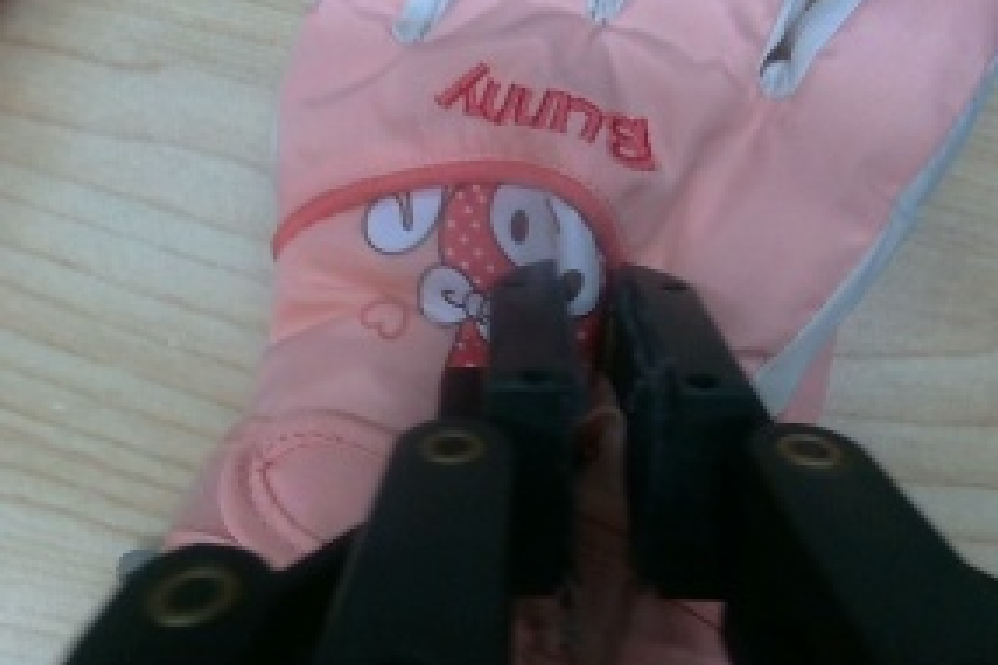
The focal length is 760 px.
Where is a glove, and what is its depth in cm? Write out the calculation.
Location: (579, 96)
Edge pixels: (282, 140), (862, 288)
Apparent size = √((862 − 282)² + (288 − 140)²) = 599 px
Physical size ≈ 8.9 cm
Distance from the camera = focal length × physical size / apparent size = 760 × 8.9 / 599 = 11.3 cm
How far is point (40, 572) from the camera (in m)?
0.122
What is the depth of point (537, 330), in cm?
8.9
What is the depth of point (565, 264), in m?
0.105
